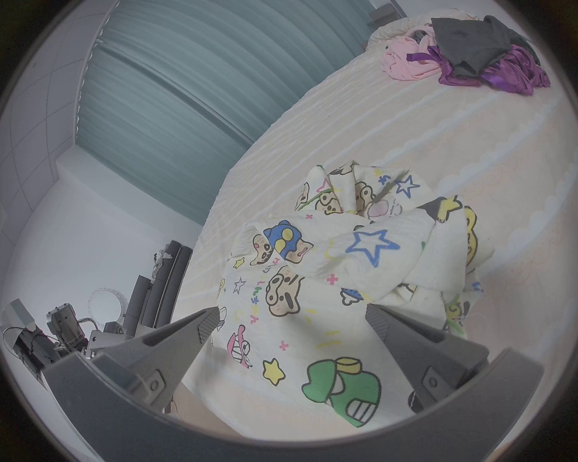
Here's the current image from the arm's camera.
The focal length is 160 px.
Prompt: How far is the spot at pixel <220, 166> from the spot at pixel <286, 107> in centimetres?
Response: Roughly 92.6 centimeters

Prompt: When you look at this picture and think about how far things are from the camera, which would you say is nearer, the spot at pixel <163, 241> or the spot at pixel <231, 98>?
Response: The spot at pixel <231, 98>

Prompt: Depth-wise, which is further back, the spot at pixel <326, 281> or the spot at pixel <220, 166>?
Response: The spot at pixel <220, 166>

